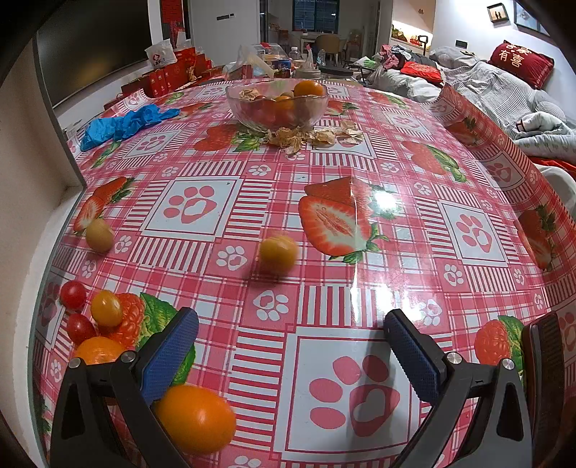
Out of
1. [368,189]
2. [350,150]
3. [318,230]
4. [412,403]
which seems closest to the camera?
[412,403]

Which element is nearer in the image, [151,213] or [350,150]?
[151,213]

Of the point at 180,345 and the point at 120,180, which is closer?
the point at 180,345

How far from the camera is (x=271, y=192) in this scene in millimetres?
175

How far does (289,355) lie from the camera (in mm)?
103

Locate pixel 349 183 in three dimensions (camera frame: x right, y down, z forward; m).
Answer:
(0.051, -0.054, 0.181)

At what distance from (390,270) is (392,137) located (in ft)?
0.689

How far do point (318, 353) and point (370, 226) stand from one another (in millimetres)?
95

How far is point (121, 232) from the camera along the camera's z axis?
0.494 feet

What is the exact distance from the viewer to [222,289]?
12.5 centimetres

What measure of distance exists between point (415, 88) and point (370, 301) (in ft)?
5.791

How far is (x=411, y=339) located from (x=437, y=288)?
0.219 feet

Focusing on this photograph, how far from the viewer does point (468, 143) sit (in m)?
0.264

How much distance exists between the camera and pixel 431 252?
14.1 centimetres

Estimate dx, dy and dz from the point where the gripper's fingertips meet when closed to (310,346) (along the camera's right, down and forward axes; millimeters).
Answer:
(11, 17, -25)

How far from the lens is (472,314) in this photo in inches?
4.35

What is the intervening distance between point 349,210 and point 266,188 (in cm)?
6.9

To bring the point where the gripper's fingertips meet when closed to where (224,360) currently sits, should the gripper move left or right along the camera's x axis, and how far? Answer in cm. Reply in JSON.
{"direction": "left", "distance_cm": 3.3}

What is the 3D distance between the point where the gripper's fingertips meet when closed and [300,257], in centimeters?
3.0

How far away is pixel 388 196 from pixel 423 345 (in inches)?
5.37

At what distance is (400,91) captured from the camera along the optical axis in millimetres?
1341

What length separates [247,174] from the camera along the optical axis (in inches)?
7.46

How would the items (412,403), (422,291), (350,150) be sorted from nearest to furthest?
(412,403) < (422,291) < (350,150)

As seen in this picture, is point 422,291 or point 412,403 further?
point 422,291

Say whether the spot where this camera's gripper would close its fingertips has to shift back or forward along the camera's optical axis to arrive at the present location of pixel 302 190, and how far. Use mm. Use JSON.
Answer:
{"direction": "forward", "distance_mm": 45}

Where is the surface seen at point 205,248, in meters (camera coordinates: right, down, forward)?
(-0.057, 0.002, 0.142)

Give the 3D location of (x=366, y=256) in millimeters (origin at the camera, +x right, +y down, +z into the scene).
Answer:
(49, 7, 138)
